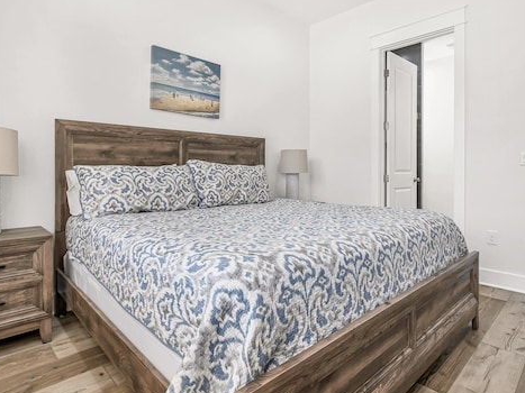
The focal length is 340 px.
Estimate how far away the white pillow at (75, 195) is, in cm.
234.8
